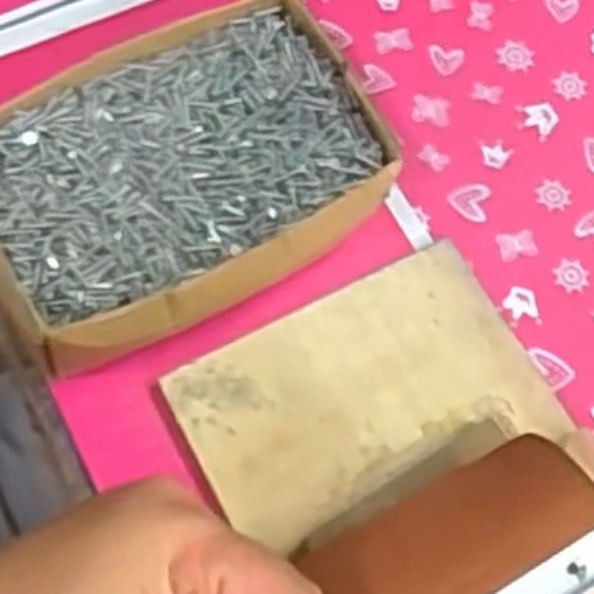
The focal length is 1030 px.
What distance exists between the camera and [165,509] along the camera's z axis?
281 millimetres

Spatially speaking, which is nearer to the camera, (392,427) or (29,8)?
(392,427)

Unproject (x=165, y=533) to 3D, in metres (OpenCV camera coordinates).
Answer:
(-0.034, 0.062, 0.277)

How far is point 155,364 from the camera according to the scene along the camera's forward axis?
1.454ft

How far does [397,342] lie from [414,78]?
14.3cm

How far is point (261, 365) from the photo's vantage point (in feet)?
1.44

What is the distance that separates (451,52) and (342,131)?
0.10 metres

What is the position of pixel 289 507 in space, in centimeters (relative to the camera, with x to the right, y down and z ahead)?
(-0.3, 8.4, 41.9)

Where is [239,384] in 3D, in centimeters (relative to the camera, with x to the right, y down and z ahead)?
(-2.4, 3.6, 43.6)

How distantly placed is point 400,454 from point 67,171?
181mm

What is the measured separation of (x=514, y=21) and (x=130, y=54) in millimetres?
204

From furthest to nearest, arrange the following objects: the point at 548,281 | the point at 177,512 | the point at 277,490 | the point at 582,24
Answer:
the point at 582,24
the point at 548,281
the point at 277,490
the point at 177,512

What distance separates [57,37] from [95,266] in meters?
0.15

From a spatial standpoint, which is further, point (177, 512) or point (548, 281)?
point (548, 281)

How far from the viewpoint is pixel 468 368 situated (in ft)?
1.46

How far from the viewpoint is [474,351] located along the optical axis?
0.45 meters

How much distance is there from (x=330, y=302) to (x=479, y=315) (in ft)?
0.22

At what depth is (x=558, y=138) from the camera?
49.5 centimetres

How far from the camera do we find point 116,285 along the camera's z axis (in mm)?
412

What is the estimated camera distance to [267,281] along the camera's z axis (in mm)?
440

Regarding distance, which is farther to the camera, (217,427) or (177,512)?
(217,427)

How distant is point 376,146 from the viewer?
0.44m

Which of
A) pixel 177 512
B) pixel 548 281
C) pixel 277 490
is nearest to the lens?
pixel 177 512
